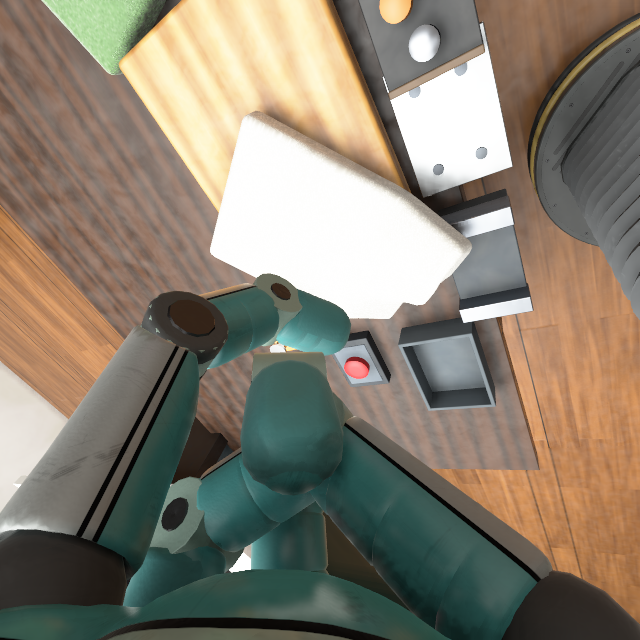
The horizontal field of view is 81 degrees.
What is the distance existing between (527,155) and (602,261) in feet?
1.702

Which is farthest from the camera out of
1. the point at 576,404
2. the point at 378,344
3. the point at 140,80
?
the point at 576,404

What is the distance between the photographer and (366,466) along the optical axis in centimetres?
6.5

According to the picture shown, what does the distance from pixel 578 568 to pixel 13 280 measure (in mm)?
4391

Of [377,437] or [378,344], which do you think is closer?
[377,437]

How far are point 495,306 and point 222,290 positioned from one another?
567mm

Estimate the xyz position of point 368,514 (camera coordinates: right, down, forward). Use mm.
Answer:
(8, 31, 60)

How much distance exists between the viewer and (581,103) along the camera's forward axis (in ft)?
2.882

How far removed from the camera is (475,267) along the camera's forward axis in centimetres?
58.2

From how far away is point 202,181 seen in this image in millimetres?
608

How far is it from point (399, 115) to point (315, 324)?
0.517 m

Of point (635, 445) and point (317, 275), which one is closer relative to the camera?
point (317, 275)

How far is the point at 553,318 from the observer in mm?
1510

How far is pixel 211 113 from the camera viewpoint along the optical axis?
1.770ft

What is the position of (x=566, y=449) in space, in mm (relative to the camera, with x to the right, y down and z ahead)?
(1288, 677, 1946)

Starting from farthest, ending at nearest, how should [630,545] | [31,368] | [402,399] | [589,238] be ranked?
[31,368] → [630,545] → [589,238] → [402,399]

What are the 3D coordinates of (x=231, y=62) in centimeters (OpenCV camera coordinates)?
(-11.7, -34.1, 49.4)

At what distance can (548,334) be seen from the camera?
5.124 feet

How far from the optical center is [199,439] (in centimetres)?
132.9

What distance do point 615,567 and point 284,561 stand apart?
350.4cm

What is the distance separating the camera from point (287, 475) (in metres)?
0.059

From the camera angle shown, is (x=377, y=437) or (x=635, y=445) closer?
(x=377, y=437)

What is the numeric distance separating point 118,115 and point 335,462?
2.652 ft
